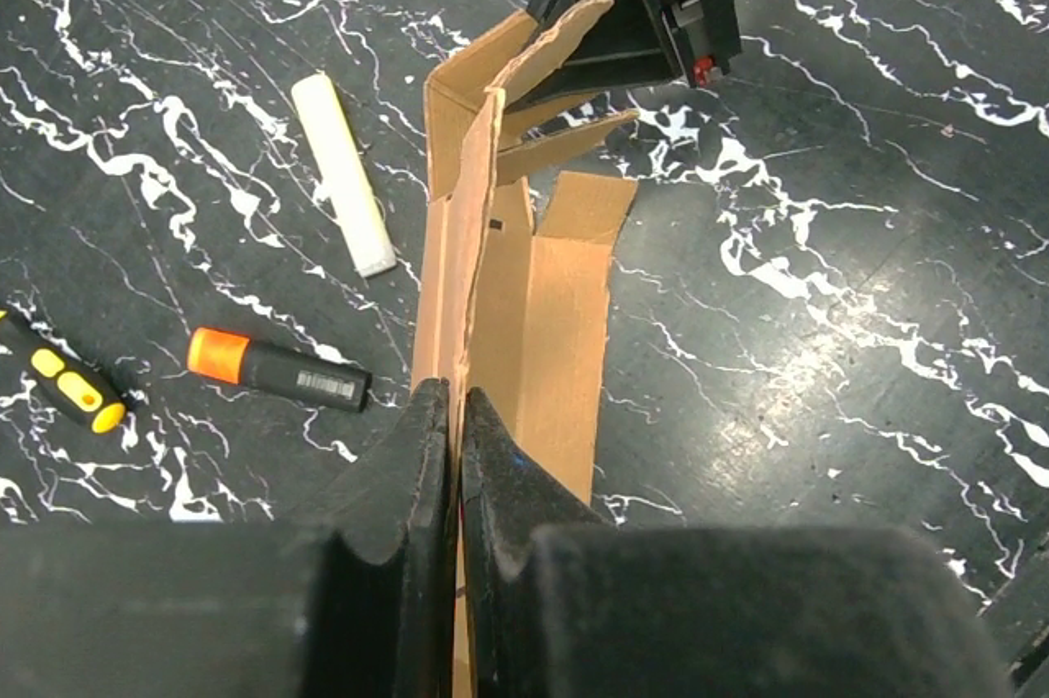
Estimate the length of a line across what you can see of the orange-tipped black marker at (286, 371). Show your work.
True size: about 10.5 cm
Endpoints: (191, 347), (365, 392)
Apparent size = sqrt((365 - 191)^2 + (392 - 347)^2) = 180 px
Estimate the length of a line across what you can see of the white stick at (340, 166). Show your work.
True size: about 11.9 cm
Endpoints: (307, 77), (379, 272)
Apparent size = sqrt((379 - 307)^2 + (272 - 77)^2) = 208 px
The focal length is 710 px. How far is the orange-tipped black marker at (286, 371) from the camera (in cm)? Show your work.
Depth = focal length * true size / apparent size = 710 * 10.5 / 180 = 41.4 cm
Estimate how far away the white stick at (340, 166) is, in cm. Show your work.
Depth = focal length * true size / apparent size = 710 * 11.9 / 208 = 40.6 cm
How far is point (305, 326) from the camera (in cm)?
41.5
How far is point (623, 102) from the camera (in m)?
0.392
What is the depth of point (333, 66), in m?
0.419
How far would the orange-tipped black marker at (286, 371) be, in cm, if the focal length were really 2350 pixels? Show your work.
Depth = focal length * true size / apparent size = 2350 * 10.5 / 180 = 137.1 cm
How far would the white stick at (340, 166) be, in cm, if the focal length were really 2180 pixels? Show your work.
Depth = focal length * true size / apparent size = 2180 * 11.9 / 208 = 124.7 cm
